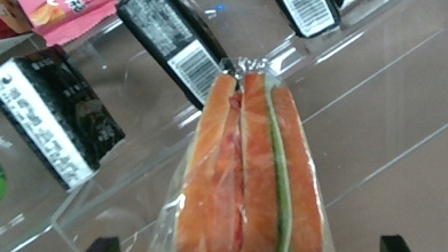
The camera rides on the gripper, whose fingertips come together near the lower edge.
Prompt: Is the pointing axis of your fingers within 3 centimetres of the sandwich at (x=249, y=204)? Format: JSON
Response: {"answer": true}

